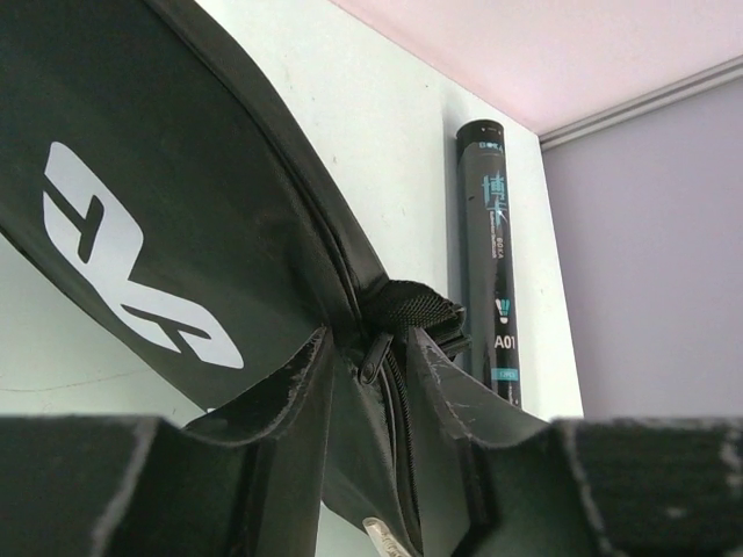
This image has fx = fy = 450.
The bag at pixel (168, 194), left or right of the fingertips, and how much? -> Something like 64 millimetres to the left.
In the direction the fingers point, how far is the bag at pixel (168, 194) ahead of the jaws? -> Roughly 31 millimetres.
